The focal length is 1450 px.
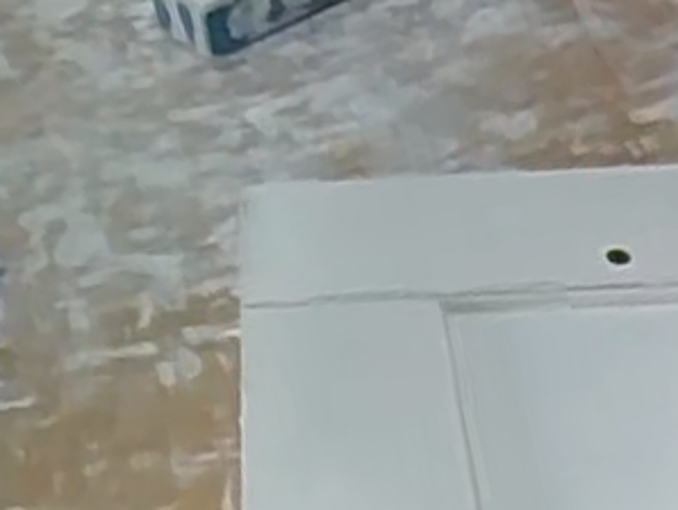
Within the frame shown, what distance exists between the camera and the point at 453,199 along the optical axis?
0.980ft

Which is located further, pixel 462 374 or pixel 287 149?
pixel 287 149

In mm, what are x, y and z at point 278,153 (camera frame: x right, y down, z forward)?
(-14, -24, 338)

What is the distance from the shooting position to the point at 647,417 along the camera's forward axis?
0.852ft

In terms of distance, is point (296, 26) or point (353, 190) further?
point (296, 26)

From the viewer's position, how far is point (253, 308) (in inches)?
10.82

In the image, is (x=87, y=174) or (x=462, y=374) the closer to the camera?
(x=462, y=374)

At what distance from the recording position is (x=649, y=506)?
9.61 inches

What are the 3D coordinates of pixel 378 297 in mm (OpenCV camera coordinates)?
(8, 8, 277)

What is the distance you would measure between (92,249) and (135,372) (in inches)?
1.65

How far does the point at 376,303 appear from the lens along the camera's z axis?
0.275 m

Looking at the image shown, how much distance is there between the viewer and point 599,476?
0.249 meters

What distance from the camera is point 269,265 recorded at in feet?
0.931

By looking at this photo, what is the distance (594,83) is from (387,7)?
0.063 metres

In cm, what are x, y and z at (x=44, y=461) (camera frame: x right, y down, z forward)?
(-5.4, 3.8, 26.7)

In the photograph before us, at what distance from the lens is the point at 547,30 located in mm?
372

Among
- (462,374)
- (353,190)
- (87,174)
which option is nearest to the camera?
(462,374)

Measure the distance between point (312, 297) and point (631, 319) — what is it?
0.060 metres

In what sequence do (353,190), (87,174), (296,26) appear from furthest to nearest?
(296,26) → (87,174) → (353,190)

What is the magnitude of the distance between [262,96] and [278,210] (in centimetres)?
6.6

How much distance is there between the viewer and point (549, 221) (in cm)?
29.3

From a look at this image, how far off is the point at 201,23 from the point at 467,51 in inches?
2.65

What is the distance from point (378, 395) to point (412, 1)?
158 millimetres
